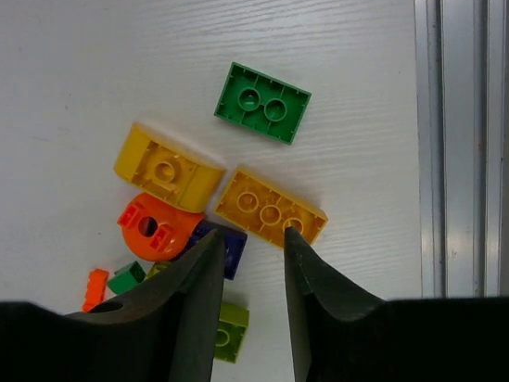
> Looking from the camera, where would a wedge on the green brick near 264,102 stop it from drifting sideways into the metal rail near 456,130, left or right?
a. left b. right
b.
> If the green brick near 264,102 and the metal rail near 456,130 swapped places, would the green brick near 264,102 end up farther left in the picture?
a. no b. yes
a.
